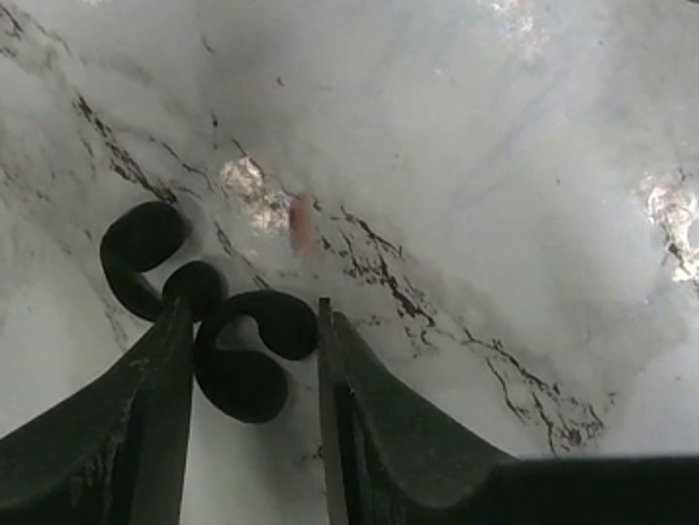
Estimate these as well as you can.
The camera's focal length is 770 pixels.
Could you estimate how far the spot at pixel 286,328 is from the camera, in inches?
6.0 in
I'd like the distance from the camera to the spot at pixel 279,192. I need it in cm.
15.5 cm
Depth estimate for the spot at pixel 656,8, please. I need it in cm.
14.0 cm
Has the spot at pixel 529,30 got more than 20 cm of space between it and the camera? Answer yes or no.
no
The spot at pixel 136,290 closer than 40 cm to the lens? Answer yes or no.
yes
